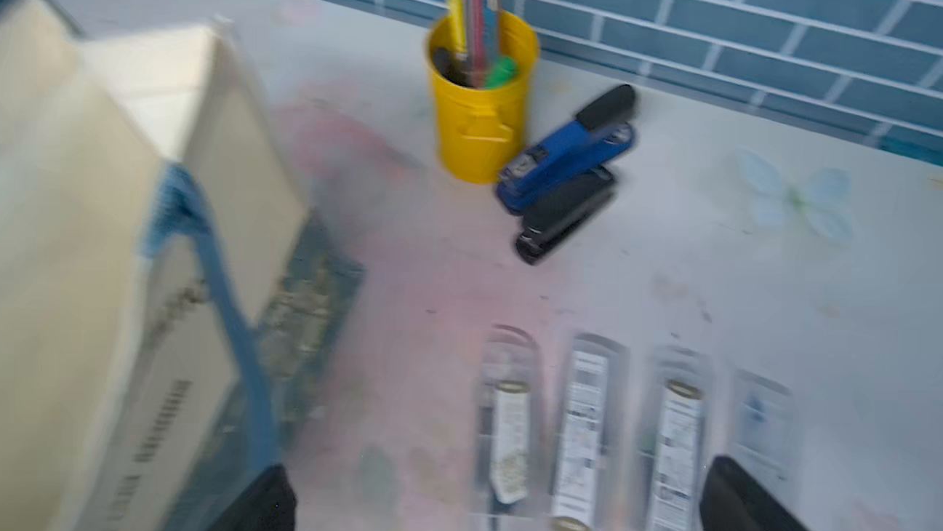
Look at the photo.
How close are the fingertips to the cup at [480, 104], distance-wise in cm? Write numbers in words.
thirty-two centimetres
